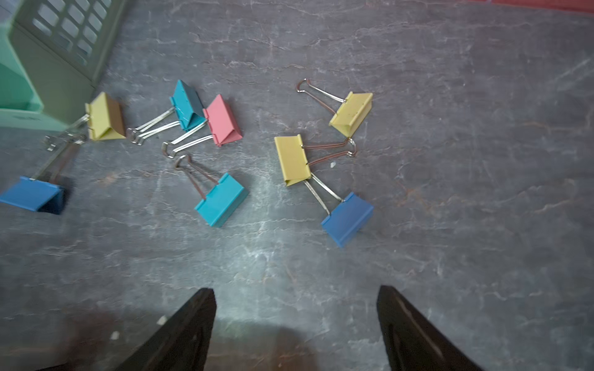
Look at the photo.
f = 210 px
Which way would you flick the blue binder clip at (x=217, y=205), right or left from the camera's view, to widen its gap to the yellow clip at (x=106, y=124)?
Right
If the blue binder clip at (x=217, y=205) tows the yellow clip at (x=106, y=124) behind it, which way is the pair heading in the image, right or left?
Right
